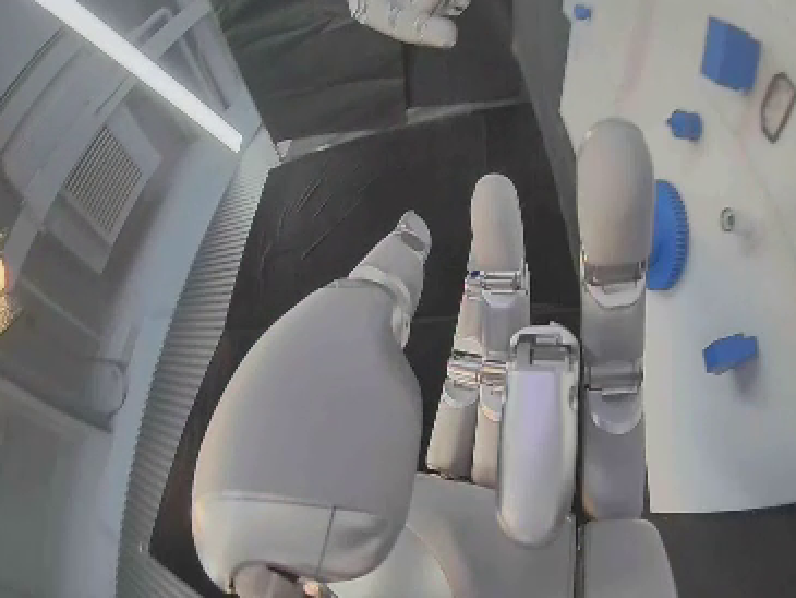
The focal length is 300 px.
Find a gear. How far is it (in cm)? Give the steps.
Position in the image: (668, 234)
Edges: (666, 290), (674, 185)
Apparent size = √((674 − 666)² + (290 − 185)²) = 105 px
Actual size ≈ 5.5 cm
Distance from the camera = focal length × actual size ÷ apparent size = 300 × 5.5 ÷ 105 = 15.7 cm
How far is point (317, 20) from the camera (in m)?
0.956
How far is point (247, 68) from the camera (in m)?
1.086
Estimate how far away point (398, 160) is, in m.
1.094
